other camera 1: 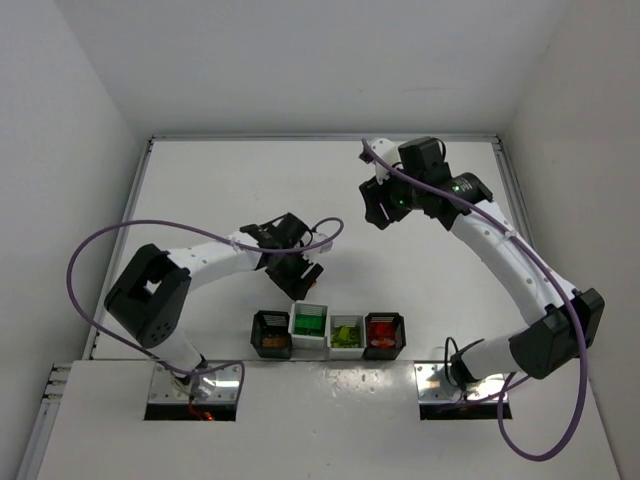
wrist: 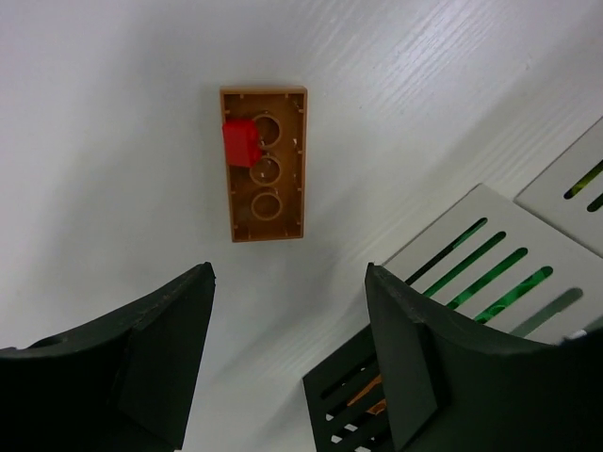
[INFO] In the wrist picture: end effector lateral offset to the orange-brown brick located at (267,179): 0.9 cm to the left
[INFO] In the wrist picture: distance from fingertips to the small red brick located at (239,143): 5.4 cm
